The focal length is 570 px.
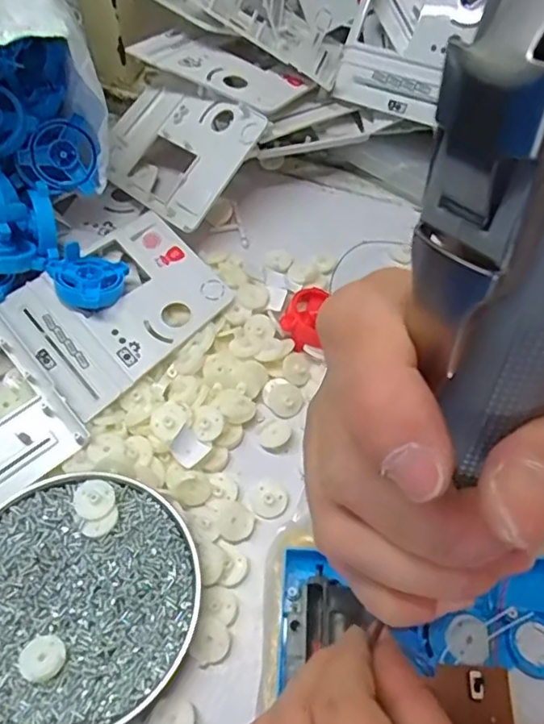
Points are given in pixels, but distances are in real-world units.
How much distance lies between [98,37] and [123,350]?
0.324 metres

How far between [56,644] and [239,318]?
23.8cm

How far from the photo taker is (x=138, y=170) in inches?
19.91

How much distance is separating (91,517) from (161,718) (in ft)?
0.369

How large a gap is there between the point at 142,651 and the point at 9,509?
4.43 inches

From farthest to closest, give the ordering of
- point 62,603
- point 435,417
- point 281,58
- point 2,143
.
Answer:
1. point 281,58
2. point 2,143
3. point 62,603
4. point 435,417

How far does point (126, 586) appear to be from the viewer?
32.2 cm

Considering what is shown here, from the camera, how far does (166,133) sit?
1.601ft

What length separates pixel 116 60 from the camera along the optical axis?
1.774 ft

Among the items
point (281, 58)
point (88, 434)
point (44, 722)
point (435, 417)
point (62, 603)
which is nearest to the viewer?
point (435, 417)

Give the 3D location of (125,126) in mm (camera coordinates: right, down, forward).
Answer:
(-132, -212, 514)

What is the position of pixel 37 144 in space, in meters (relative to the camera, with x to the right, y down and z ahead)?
(-0.169, -0.157, 0.411)

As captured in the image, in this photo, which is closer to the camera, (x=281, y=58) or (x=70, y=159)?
(x=70, y=159)

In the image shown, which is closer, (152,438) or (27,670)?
(27,670)

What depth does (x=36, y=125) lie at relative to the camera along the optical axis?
40.7cm

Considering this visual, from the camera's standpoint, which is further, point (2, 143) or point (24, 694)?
point (2, 143)

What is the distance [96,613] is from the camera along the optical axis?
1.044 feet

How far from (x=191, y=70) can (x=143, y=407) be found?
0.294 m

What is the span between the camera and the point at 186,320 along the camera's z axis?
0.425m

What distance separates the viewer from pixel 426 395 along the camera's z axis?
4.22 inches

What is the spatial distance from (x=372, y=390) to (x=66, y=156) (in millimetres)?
387

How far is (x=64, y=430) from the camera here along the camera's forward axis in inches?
14.33

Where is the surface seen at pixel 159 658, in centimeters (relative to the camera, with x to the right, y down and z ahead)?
(-6.0, 15.9, 30.5)
